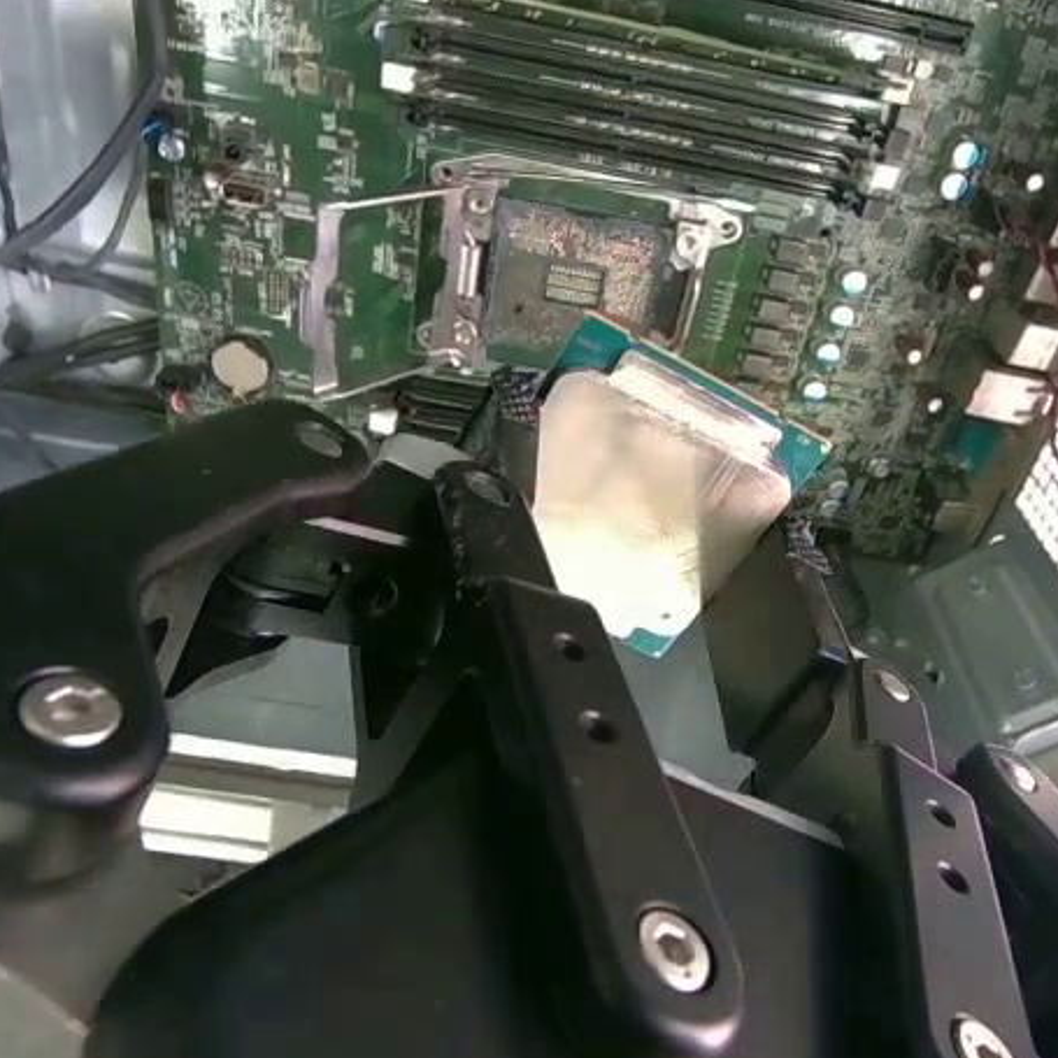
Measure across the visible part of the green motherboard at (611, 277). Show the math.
Real span ≈ 29.3 cm
Endpoints: (161, 277), (1026, 277)
Span in pixels = 1026 - 161 = 865 px
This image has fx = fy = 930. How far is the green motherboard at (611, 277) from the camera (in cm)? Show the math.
Distance = focal length × real span / span in pixels = 930 × 29.3 / 865 = 31.5 cm
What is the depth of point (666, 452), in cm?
14.2
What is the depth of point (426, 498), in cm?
11.5
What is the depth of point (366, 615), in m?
0.108
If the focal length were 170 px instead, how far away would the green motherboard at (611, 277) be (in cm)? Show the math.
Distance = focal length × real span / span in pixels = 170 × 29.3 / 865 = 5.8 cm
